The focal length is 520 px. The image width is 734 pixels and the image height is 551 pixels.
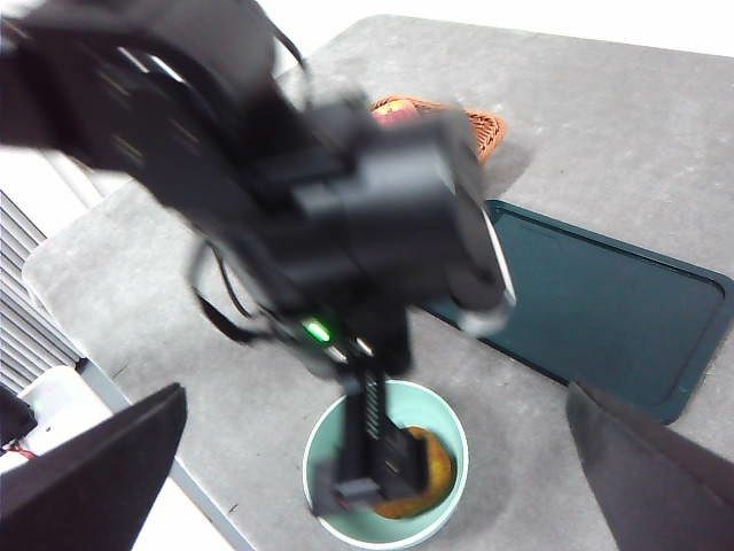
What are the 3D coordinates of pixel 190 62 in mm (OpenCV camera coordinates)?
(-58, -66, 162)

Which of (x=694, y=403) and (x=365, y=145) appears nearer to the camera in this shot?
(x=365, y=145)

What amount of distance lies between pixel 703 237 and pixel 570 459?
0.259 metres

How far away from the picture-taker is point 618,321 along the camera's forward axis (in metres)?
0.450

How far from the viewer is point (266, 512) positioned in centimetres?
41.6

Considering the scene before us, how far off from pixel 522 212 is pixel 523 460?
26.7cm

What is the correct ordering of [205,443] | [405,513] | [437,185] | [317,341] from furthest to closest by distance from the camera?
1. [205,443]
2. [405,513]
3. [317,341]
4. [437,185]

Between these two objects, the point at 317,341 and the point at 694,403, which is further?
the point at 694,403

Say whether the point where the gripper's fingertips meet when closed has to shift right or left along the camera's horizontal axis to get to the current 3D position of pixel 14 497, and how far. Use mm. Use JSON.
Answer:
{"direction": "left", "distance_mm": 54}

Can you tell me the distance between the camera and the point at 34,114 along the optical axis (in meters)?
0.182

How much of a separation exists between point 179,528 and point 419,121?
15.58 inches

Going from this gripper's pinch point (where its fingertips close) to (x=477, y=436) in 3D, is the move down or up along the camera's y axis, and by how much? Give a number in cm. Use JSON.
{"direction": "down", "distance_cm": 10.1}

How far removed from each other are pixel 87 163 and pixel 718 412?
1.425ft

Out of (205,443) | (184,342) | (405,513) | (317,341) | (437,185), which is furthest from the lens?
(184,342)

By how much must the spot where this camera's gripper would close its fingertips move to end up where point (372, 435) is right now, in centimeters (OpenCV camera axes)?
(-0.3, 5.6, 15.2)

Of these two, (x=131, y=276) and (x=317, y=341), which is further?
(x=131, y=276)

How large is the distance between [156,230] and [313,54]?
1.516 feet

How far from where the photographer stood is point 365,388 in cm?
28.4

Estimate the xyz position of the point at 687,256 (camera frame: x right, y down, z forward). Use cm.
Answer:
(28.7, -1.6, 48.0)

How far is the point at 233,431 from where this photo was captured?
47.4 centimetres

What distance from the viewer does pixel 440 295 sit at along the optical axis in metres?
0.225

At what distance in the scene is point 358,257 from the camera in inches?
7.99

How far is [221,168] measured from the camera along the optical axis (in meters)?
0.186

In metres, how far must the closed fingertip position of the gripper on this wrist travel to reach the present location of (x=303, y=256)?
0.098

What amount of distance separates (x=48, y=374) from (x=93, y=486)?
0.582 metres

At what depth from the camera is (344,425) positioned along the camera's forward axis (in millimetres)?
284

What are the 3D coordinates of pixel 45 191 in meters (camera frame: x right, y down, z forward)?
(-0.859, -0.215, 1.350)
